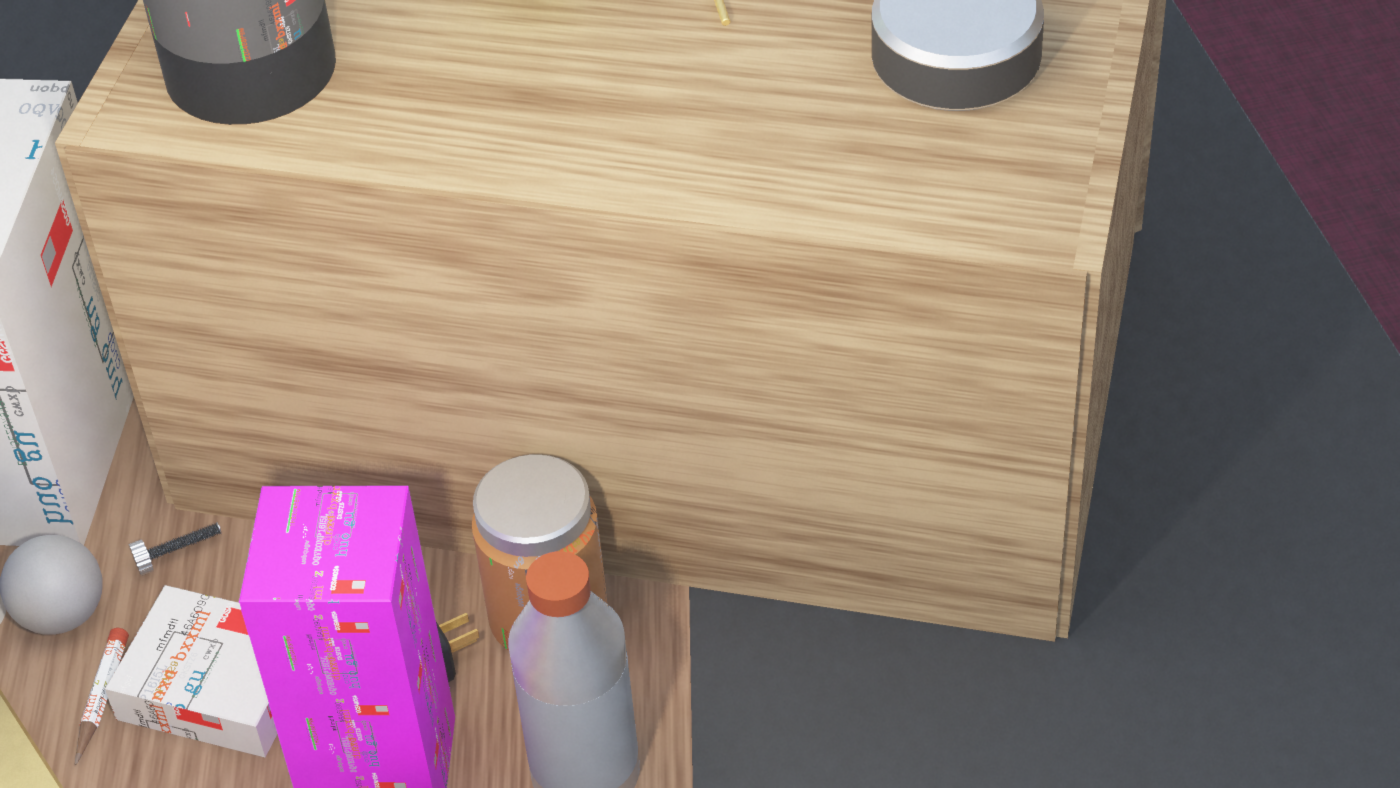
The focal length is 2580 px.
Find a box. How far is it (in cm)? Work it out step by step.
Pixel: (194, 675)
Opposite edges: (185, 736), (219, 598)
Size in the image = √((219 - 185)² + (736 - 598)²) = 142 px
True size ≈ 7.8 cm
Distance from the camera = focal length · true size / size in the image = 2580 · 7.8 / 142 = 141.7 cm
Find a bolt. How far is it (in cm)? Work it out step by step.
Pixel: (158, 550)
Opposite edges: (134, 560), (219, 528)
Size in the image = √((219 - 134)² + (560 - 528)²) = 91 px
True size ≈ 5.1 cm
Distance from the camera = focal length · true size / size in the image = 2580 · 5.1 / 91 = 144.6 cm
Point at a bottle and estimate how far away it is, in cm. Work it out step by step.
Pixel: (573, 681)
Opposite edges: (514, 678), (627, 665)
Size in the image = √((627 - 514)² + (678 - 665)²) = 114 px
True size ≈ 5.6 cm
Distance from the camera = focal length · true size / size in the image = 2580 · 5.6 / 114 = 126.7 cm
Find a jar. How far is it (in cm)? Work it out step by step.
Pixel: (529, 527)
Opposite edges: (477, 559), (599, 537)
Size in the image = √((599 - 477)² + (559 - 537)²) = 124 px
True size ≈ 6.5 cm
Distance from the camera = focal length · true size / size in the image = 2580 · 6.5 / 124 = 135.2 cm
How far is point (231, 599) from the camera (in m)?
1.44
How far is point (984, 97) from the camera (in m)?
1.26
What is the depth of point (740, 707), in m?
1.38
